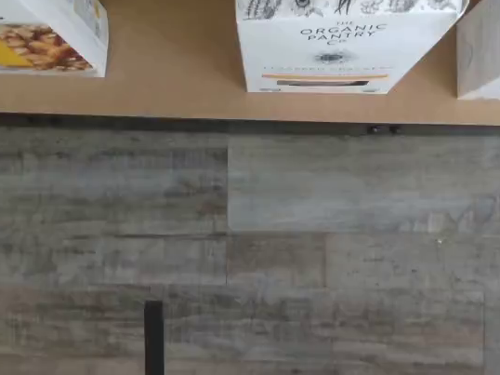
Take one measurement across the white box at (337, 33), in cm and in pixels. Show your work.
Actual size ≈ 12.1 cm
Edges: (238, 33), (445, 33)
Apparent size = 445 − 238 = 207 px
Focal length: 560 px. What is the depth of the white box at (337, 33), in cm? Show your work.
Depth = focal length × actual size ÷ apparent size = 560 × 12.1 ÷ 207 = 32.7 cm
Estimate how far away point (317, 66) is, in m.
0.387
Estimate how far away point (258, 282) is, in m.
0.549
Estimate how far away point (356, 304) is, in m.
0.545
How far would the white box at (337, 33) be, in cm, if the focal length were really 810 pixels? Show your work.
Depth = focal length × actual size ÷ apparent size = 810 × 12.1 ÷ 207 = 47.3 cm
